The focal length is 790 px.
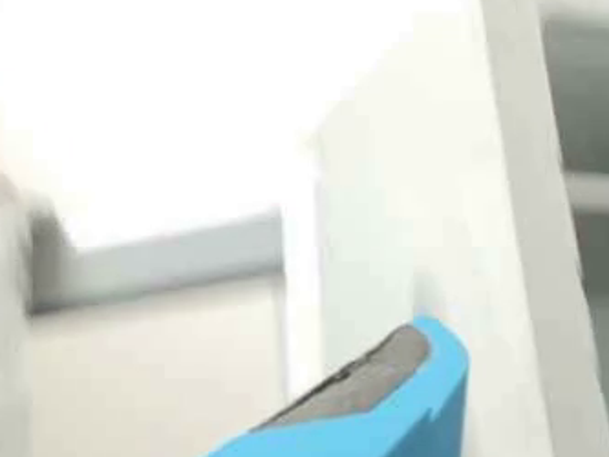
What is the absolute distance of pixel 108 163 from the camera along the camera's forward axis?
113.8 cm

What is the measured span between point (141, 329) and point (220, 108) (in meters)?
0.319

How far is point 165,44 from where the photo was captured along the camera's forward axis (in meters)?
1.068

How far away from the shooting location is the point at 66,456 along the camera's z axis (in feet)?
3.624

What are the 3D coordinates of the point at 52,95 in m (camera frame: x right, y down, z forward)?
(-0.366, -0.194, 1.230)

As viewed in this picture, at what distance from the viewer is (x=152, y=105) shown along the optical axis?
1085 millimetres

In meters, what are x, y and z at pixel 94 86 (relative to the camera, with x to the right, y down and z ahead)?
(-0.291, -0.198, 1.166)

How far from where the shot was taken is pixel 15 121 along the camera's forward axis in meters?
1.284

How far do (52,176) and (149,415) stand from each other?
39.0 cm

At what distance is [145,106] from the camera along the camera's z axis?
1.093m

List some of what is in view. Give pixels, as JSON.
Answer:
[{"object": "blurred pipette", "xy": [2, 264]}]

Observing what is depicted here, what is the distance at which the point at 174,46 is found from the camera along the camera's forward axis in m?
1.057

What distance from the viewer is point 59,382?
1.127 m
